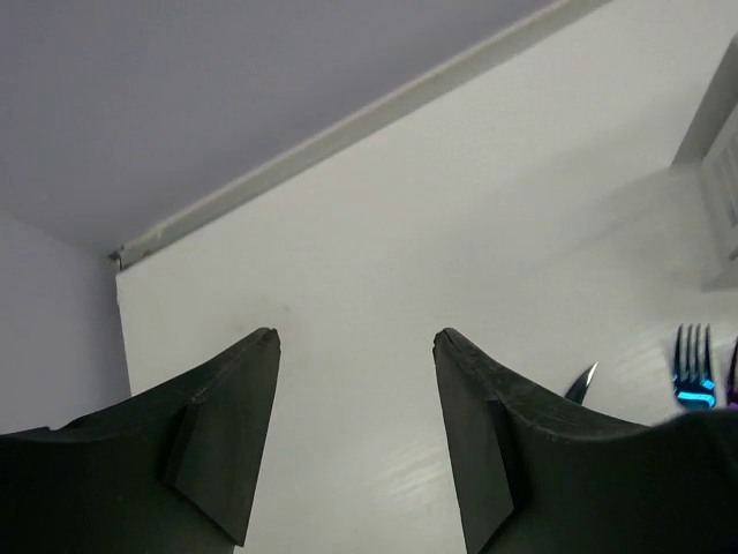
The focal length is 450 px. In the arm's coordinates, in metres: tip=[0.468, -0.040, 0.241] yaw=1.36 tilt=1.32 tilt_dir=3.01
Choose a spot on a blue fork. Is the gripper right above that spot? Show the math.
Blue fork: pixel (690, 368)
Where the gripper would land: (459, 417)
Error right in the picture ≈ 0.161 m
Error up in the picture ≈ 0.023 m
Picture right, in the arm's axes = (cos(yaw), sin(yaw)) = (cos(1.36), sin(1.36)) = (0.209, 0.978)
Picture up, in the arm's axes = (-sin(yaw), cos(yaw)) = (-0.978, 0.209)
Move = error right · picture right + error up · picture up = 0.161 · (0.209, 0.978) + 0.023 · (-0.978, 0.209) = (0.011, 0.162) m
New position = tip + move = (0.468, -0.040) + (0.011, 0.162) = (0.479, 0.122) m
Length of the move = √(0.011² + 0.162²) = 0.162 m
Lined up (within 0.02 m)? 0.162 ≥ 0.02, so no
